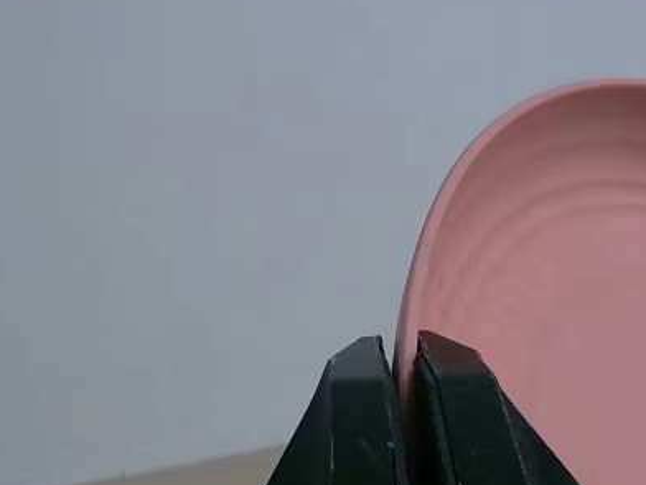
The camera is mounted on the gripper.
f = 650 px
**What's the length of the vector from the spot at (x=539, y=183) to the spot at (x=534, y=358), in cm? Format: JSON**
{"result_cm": 4}

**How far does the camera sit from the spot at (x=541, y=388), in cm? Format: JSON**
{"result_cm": 13}

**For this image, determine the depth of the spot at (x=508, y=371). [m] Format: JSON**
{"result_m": 0.13}

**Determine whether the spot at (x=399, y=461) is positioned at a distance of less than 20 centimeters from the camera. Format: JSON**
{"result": true}

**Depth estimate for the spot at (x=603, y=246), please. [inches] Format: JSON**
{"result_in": 6}

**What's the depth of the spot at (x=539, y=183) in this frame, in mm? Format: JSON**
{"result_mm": 151}

